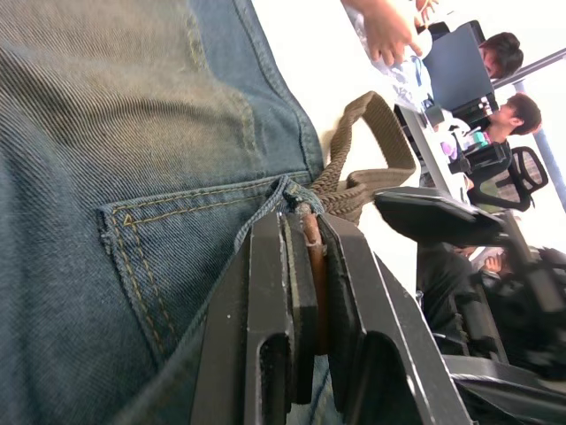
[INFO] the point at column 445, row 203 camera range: 168 millimeters
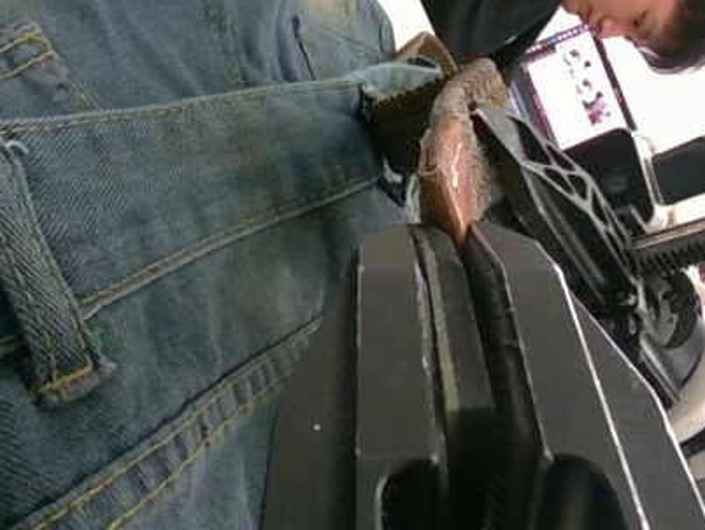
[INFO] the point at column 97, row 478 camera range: 139 millimeters
